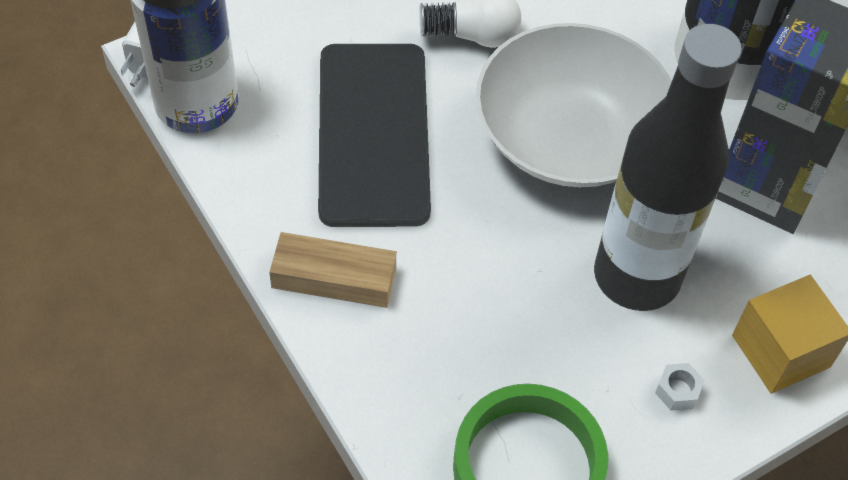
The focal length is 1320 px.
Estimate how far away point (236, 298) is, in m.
1.815
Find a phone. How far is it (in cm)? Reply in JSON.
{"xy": [373, 136], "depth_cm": 93.5}
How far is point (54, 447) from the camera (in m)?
1.688
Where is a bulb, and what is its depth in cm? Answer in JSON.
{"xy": [473, 20], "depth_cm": 96.4}
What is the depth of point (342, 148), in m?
0.928
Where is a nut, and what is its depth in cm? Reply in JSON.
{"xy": [682, 375], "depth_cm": 84.3}
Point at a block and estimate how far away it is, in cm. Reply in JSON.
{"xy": [333, 269], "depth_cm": 86.0}
